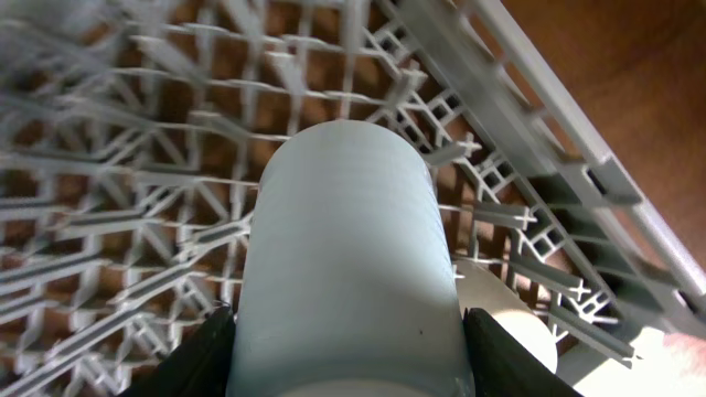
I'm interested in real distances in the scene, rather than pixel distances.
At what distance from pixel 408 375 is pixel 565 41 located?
32.0 cm

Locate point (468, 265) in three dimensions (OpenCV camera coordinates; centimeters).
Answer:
(8.5, 4.8, 25.7)

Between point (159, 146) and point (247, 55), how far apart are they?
0.099m

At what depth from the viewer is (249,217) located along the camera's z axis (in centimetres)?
27.9

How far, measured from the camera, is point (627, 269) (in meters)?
0.249

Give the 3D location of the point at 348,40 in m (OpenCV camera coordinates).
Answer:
(-0.001, -0.124, 0.280)

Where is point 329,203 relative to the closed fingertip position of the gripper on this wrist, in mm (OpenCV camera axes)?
(-5, -33, 3)

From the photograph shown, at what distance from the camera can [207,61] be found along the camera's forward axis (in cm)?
27.8

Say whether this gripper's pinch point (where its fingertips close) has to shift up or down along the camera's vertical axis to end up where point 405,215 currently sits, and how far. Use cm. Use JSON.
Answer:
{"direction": "up", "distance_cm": 3.0}

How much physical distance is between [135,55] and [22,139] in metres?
0.111

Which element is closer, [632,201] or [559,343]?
[632,201]

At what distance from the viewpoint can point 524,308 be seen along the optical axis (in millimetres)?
198

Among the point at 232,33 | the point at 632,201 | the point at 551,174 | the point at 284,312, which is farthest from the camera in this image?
the point at 232,33

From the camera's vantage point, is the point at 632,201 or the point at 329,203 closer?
the point at 329,203

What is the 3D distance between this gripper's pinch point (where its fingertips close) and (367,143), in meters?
0.058

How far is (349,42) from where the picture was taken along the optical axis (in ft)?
0.918

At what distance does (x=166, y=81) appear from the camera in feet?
0.915

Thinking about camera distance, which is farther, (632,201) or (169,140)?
(169,140)

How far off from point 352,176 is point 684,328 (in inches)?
10.65

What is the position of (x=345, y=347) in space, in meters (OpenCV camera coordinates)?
(-0.001, 0.031, 0.073)

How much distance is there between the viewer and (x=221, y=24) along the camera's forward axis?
0.277 m

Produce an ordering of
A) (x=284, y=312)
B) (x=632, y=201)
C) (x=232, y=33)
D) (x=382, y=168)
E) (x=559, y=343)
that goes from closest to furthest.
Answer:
1. (x=284, y=312)
2. (x=382, y=168)
3. (x=632, y=201)
4. (x=232, y=33)
5. (x=559, y=343)

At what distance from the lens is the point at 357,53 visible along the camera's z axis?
0.281m

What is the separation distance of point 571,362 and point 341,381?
30.6 centimetres

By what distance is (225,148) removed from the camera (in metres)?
0.284

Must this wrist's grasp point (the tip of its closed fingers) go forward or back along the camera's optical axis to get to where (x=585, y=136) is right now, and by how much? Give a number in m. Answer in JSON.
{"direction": "forward", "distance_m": 0.102}

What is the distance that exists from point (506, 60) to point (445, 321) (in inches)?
7.01
